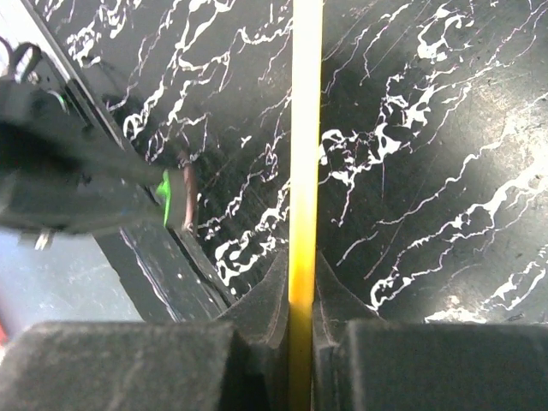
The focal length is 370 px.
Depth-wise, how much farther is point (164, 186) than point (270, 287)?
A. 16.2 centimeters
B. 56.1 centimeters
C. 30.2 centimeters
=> A
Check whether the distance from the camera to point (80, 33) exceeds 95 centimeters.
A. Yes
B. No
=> B
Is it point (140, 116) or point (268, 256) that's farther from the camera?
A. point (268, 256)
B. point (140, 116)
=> B
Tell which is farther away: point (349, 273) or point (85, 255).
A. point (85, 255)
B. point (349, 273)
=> A
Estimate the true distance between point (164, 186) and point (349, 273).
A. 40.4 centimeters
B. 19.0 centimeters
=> B
